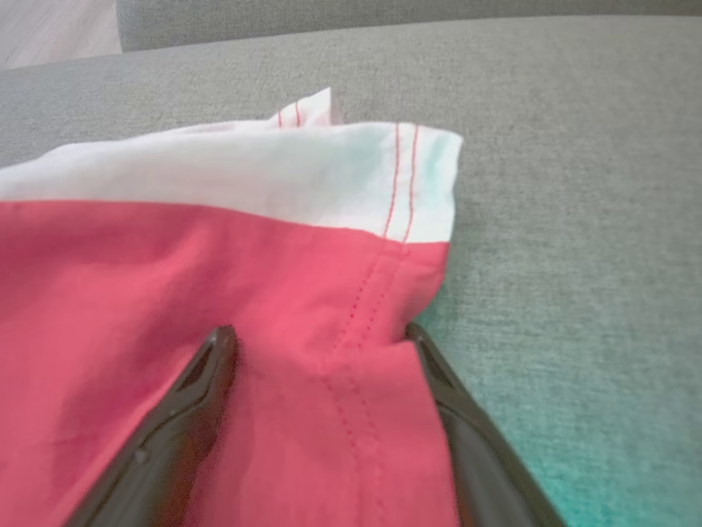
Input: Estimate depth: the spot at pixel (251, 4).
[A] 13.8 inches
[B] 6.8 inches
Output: [A] 13.8 inches
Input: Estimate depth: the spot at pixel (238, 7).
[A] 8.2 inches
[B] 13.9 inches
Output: [B] 13.9 inches
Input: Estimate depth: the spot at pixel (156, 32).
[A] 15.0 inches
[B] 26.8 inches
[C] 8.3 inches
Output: [A] 15.0 inches
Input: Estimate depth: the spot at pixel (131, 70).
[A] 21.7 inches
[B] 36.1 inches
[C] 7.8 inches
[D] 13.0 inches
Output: [C] 7.8 inches
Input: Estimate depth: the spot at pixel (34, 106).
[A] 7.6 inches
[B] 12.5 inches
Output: [A] 7.6 inches
